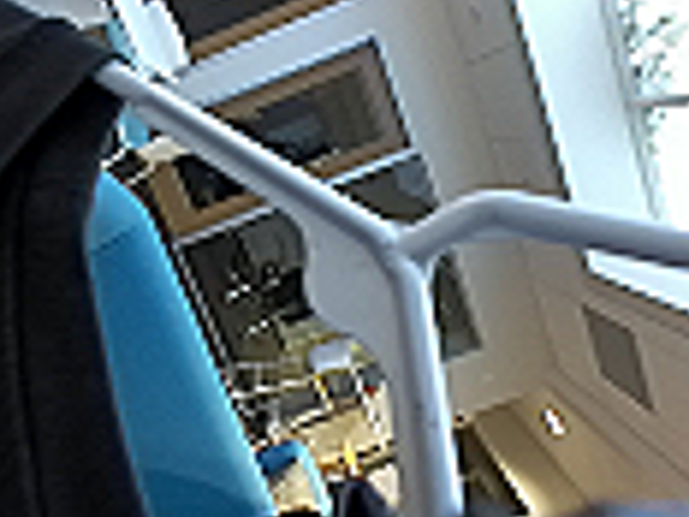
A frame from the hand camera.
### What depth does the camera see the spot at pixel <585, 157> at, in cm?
372.9 centimeters.

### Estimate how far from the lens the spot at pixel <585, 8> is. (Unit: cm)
Its depth is about 358.1 centimeters.

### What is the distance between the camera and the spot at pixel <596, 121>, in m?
3.701 meters.

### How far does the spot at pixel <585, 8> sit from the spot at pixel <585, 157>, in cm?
It's about 92.5 centimeters.

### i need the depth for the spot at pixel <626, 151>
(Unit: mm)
It's about 3755 millimeters away.

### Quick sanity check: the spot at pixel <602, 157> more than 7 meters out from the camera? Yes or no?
No

